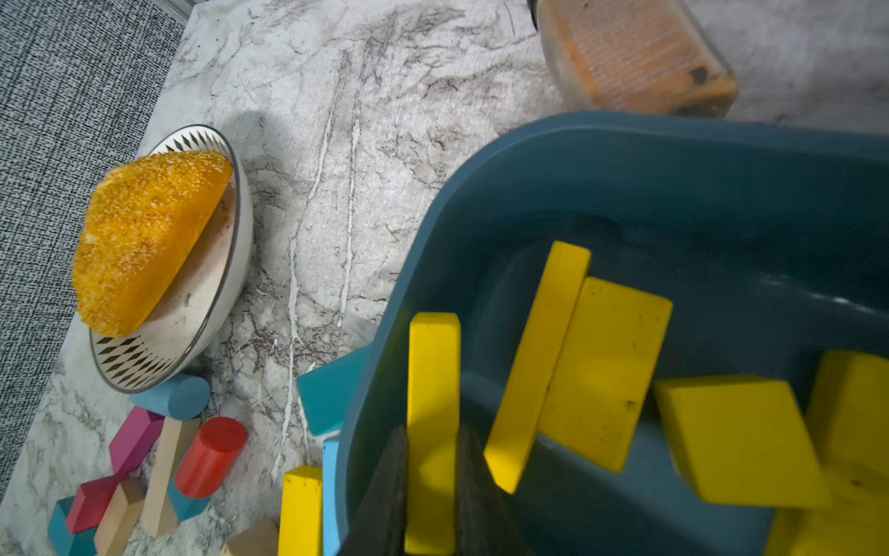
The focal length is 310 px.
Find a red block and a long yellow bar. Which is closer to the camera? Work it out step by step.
Red block: at (220, 441), depth ≈ 20.8 cm
Long yellow bar: at (514, 431), depth ≈ 11.6 cm
Depths: 11.6 < 20.8
Answer: long yellow bar
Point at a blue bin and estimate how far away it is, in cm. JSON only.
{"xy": [736, 218], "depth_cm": 10.3}
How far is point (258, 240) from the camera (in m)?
0.26
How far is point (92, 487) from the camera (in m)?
0.26
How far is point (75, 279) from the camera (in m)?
0.23
